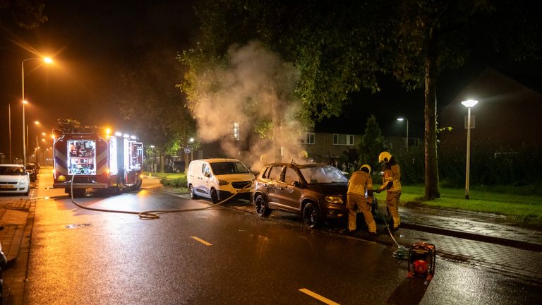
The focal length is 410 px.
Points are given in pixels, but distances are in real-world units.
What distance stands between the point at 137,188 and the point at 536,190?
19.9 meters

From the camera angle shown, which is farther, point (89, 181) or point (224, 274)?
point (89, 181)

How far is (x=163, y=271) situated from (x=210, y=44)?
14.2 m

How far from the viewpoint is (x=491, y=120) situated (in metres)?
34.3

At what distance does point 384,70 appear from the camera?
1614 centimetres

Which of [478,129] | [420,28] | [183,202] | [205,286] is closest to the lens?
[205,286]

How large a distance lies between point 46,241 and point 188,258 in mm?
3840

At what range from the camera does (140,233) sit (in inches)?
387

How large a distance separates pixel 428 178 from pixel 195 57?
11.9 m

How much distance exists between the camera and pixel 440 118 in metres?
38.3

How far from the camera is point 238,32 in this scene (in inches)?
712

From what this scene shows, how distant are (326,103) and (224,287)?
42.8ft

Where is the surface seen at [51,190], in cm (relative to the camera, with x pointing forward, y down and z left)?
(2353, 214, 1243)

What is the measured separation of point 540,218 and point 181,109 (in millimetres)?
22073

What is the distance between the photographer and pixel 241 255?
7.57 metres

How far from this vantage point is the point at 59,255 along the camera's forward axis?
768 cm

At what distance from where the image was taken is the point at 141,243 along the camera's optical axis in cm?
862

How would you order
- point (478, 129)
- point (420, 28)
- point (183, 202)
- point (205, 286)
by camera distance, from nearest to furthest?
1. point (205, 286)
2. point (420, 28)
3. point (183, 202)
4. point (478, 129)

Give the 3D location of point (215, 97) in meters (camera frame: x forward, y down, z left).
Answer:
(19.55, -2.61, 2.61)

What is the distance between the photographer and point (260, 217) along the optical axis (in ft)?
40.8

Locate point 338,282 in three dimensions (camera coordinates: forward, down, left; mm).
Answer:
(5879, 1845, -955)

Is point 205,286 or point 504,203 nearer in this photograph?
point 205,286
